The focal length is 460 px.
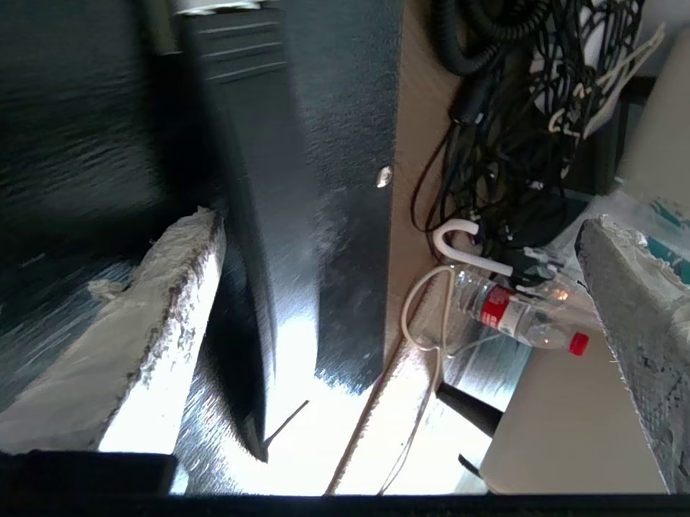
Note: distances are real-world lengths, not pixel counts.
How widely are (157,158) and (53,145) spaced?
48 millimetres

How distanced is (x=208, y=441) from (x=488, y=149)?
50.0cm

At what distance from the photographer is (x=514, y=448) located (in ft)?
2.31

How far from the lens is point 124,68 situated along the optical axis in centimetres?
22.5

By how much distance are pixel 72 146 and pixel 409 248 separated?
410mm

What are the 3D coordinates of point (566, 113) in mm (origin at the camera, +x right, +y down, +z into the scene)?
(312, -204, 641)

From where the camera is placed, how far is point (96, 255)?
0.25 m

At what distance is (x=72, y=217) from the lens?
23.7 centimetres

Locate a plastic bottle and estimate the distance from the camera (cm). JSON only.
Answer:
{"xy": [520, 317], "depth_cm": 66.9}

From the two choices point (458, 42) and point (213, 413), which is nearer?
point (213, 413)

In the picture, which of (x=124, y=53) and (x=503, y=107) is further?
(x=503, y=107)

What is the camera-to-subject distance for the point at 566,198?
62.3 cm

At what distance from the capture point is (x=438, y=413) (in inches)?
34.81

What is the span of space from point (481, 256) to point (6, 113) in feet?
1.82

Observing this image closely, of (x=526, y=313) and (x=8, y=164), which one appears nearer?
(x=8, y=164)

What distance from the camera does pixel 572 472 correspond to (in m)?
0.65

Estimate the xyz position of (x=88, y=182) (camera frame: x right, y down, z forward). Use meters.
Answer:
(-0.127, -0.037, 0.235)

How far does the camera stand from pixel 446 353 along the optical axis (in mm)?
817
